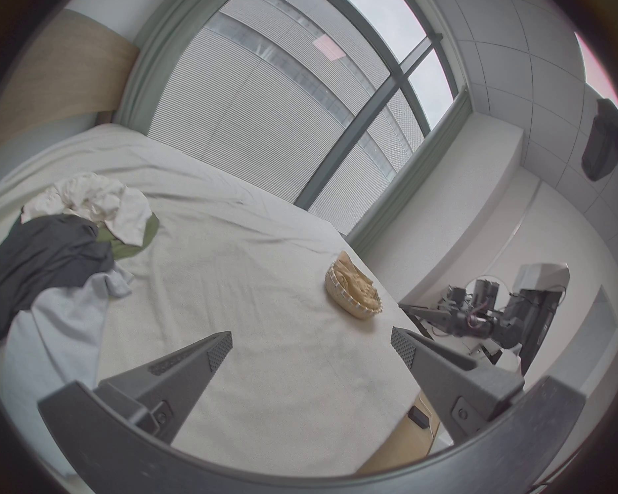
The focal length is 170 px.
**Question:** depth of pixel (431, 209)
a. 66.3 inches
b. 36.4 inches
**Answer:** a

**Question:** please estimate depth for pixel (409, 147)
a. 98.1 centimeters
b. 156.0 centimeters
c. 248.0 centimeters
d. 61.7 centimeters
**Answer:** b

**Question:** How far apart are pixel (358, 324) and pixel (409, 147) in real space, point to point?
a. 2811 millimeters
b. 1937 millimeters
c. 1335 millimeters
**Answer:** b

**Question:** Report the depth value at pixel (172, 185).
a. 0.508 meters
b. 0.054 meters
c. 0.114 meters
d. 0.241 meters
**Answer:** a

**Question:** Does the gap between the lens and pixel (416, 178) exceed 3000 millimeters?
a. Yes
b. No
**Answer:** b

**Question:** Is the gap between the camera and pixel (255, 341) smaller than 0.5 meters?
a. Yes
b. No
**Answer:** a

